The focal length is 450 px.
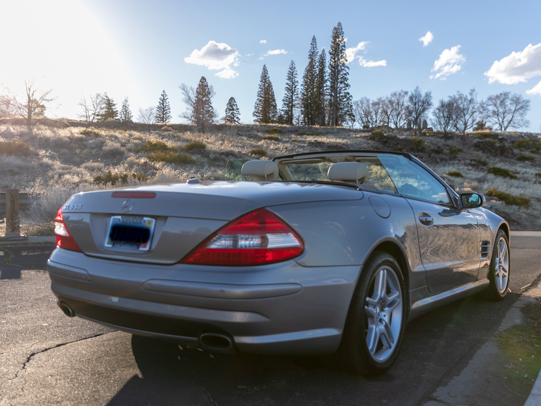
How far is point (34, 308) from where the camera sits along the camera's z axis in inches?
157

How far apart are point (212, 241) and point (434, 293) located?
2.01 metres

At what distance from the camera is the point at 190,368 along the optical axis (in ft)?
9.03

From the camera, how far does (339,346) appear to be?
2503mm

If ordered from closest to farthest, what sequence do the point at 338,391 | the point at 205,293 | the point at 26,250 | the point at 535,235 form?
the point at 205,293 < the point at 338,391 < the point at 26,250 < the point at 535,235

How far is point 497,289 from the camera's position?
15.0 feet

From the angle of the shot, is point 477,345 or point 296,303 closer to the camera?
point 296,303

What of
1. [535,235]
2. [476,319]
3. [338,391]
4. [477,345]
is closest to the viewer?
[338,391]

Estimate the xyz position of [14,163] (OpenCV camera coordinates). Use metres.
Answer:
(-11.30, -1.73, 19.75)

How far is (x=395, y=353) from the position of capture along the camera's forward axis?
285 cm

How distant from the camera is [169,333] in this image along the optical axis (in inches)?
87.6

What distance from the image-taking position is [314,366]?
2808 millimetres

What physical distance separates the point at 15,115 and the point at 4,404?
5799 centimetres

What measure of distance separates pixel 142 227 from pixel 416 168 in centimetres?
245

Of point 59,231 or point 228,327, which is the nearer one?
point 228,327

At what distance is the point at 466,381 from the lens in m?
2.65

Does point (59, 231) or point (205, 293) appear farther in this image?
point (59, 231)

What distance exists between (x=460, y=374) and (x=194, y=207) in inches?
75.1

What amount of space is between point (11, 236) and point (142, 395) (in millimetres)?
6917

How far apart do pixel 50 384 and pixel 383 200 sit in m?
2.21

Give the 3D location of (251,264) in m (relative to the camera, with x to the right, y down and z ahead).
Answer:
(-0.09, 0.29, 2.12)

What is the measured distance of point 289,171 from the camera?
4.55 metres

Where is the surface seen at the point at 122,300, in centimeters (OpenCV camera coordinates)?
(-76, 50, 230)
